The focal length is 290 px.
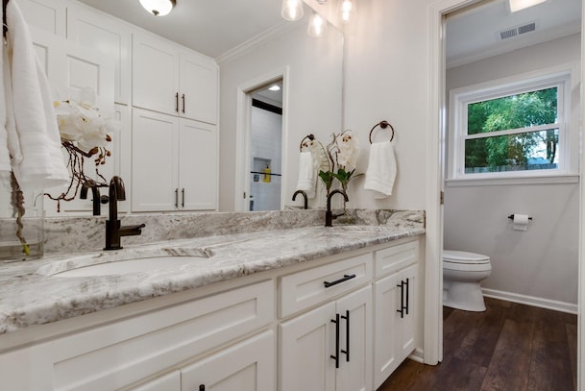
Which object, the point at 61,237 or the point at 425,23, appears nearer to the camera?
the point at 61,237

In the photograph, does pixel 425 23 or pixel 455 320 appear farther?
pixel 455 320

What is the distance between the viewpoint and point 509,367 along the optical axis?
1575 mm

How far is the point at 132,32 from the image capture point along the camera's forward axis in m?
1.07

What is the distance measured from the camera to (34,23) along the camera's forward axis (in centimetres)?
87

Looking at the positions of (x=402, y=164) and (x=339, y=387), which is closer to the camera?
(x=339, y=387)

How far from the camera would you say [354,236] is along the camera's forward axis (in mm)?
1308

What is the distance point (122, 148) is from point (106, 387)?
79 centimetres

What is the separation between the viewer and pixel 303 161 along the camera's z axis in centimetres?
186

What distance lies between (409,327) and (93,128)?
5.54ft

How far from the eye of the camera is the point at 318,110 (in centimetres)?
195

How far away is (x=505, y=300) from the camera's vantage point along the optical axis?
8.71ft

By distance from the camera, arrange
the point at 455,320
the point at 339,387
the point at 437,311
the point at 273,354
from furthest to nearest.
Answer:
the point at 455,320
the point at 437,311
the point at 339,387
the point at 273,354

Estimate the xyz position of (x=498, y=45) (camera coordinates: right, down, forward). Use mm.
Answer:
(1917, -1395, 2706)

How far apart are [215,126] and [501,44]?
288 cm

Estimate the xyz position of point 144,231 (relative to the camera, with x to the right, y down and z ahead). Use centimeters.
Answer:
(-55, 13, 109)

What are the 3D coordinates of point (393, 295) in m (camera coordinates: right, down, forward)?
(0.50, 0.49, 1.42)

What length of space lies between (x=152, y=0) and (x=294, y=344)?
4.31ft

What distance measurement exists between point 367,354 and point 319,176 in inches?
43.1

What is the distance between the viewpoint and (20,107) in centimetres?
65

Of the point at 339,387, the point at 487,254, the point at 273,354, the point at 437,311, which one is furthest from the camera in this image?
the point at 487,254

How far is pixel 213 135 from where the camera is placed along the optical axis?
4.22 ft

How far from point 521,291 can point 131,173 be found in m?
3.20
